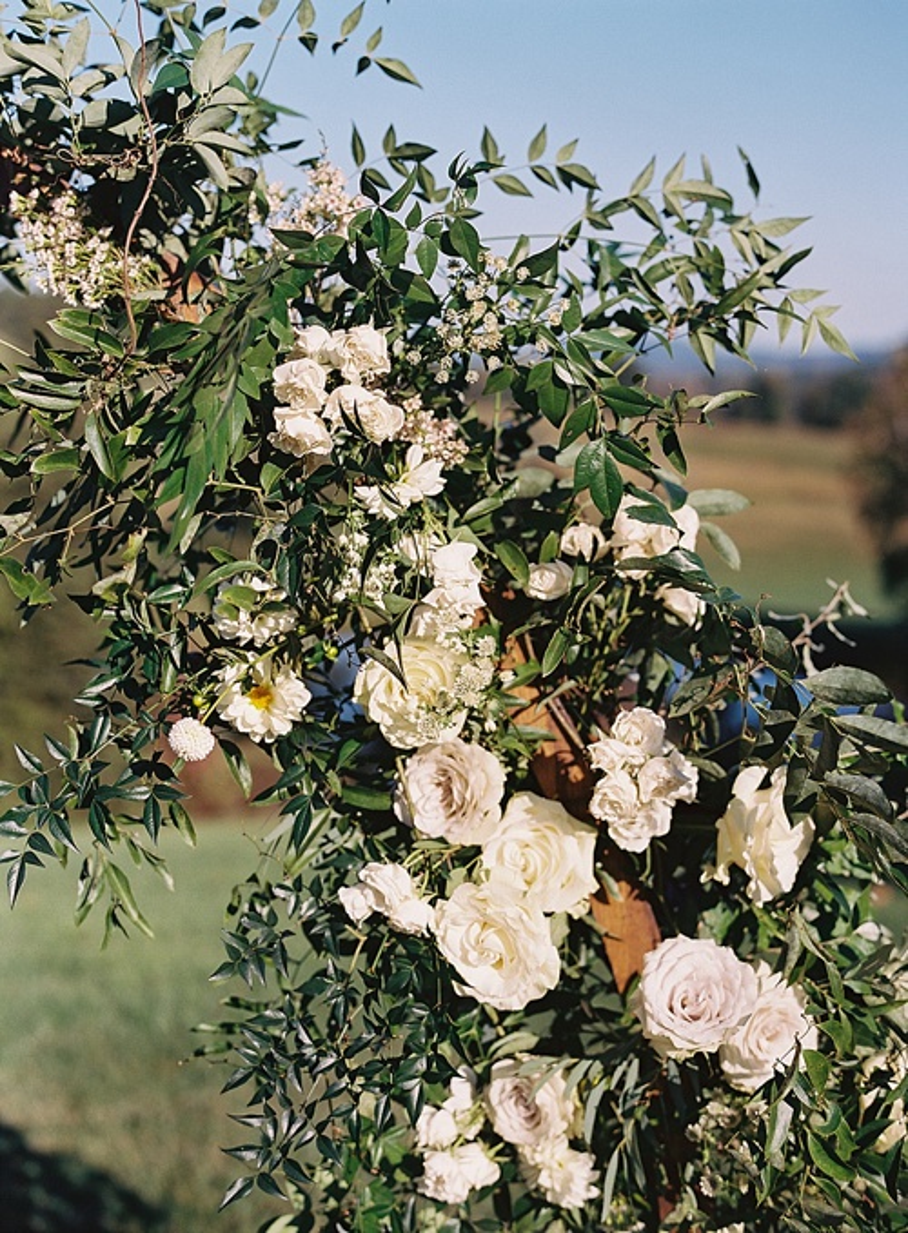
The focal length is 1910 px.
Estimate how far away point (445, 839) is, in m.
1.302
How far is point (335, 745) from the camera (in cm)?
132.7
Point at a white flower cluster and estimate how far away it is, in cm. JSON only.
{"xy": [507, 874], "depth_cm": 128.1}
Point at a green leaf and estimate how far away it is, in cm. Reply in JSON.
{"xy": [600, 476], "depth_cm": 115.2}
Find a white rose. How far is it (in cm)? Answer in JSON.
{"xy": [761, 836], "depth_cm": 126.5}
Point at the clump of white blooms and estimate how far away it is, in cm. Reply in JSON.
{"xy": [73, 251], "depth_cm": 127.4}
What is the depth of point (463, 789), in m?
1.265
